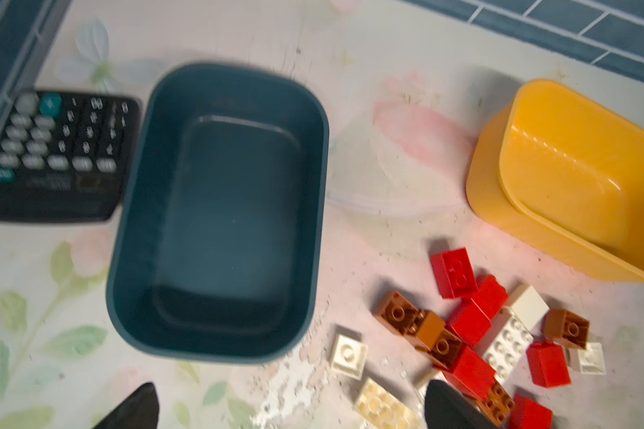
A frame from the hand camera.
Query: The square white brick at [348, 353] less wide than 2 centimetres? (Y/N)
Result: N
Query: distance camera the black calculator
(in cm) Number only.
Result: 25.8
